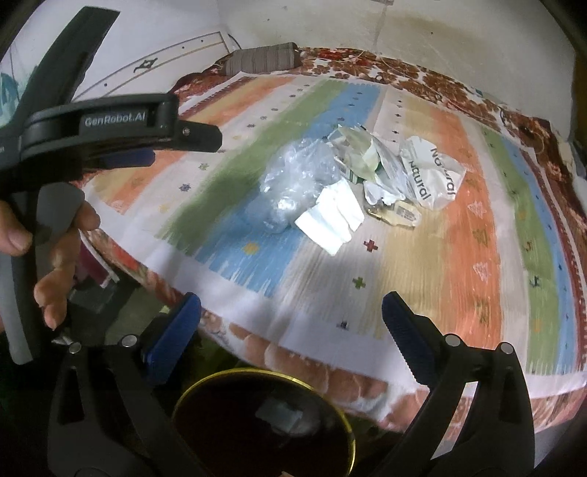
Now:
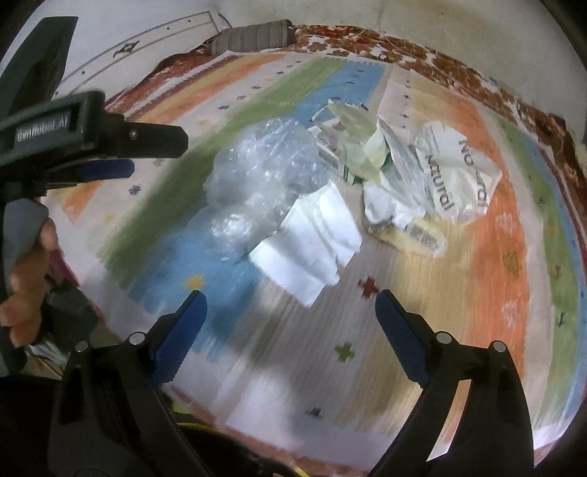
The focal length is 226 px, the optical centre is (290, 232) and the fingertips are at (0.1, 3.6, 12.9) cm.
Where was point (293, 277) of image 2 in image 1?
[323, 235]
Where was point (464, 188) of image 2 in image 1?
[436, 182]
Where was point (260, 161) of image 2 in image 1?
[299, 165]
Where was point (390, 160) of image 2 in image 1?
[381, 165]
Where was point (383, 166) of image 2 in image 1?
[376, 170]
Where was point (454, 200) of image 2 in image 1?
[431, 192]
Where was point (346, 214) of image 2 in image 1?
[354, 199]
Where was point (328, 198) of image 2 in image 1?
[342, 188]
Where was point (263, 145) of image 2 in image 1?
[301, 155]
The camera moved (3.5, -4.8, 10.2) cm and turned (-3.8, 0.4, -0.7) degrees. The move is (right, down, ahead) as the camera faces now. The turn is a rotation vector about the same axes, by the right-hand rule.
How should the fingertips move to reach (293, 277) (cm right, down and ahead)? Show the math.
Match in image 1: (323, 235)
Lens distortion: small
With the camera's turn undone = (323, 235) rotated by (3.8, -0.4, 0.7) degrees = (321, 220)
Disparity in y = 220 − 277 = -57 px
Pixels from centre = 220 − 232 = -12 px
Depth = (focal length × move down − pixels from centre × move ahead) ÷ disparity = (226 × (-4.8) − (-12) × 10.2) ÷ (-57) = (-1084.8 − (-122.4)) ÷ (-57) = -962.4 ÷ (-57) = 16.9 cm
Right of the camera = (x − centre x) × depth ÷ focal length = (293 − 290) × 16.9 ÷ 226 = 0.2 cm
Down from the camera = (y − centre y) × depth ÷ focal length = (277 − 232) × 16.9 ÷ 226 = 3.4 cm
From the fingertips = (right, down, depth) − fingertips = (0.2, 3.4, 16.9) − (0.1, 3.6, 12.9) = (0.1, -0.2, 4.0) cm
Between the fingers? no
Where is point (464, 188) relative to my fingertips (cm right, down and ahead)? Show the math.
Match in image 1: (436, 182)
Lens distortion: too large to triangulate
Depth ≈ 20.7 cm
Right of the camera ≈ 20.7 cm
Down from the camera ≈ -5.2 cm
From the fingertips = (right, down, depth) − fingertips = (20.7, -5.2, 20.7) − (0.1, 3.6, 12.9) = (20.6, -8.8, 7.8) cm
Between the fingers? no
